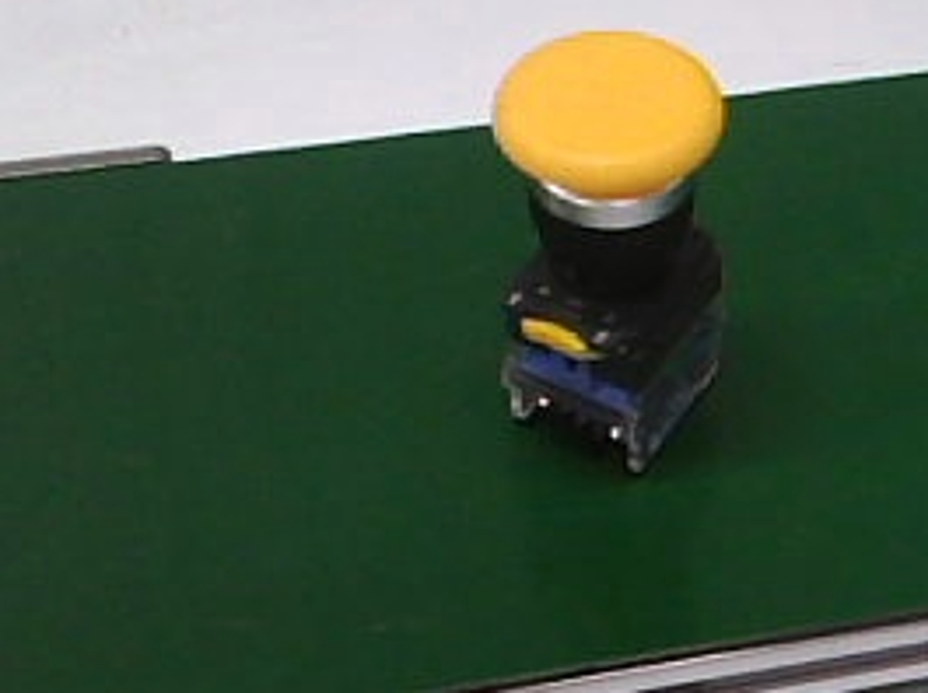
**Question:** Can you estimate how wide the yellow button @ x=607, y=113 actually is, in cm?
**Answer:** Around 3.6cm, I'd say.

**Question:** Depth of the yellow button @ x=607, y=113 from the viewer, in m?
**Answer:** Maybe 0.270m.

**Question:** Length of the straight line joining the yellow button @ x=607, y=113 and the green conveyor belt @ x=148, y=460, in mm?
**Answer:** 122mm

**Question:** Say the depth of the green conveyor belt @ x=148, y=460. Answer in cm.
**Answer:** I'd estimate 33.0cm.

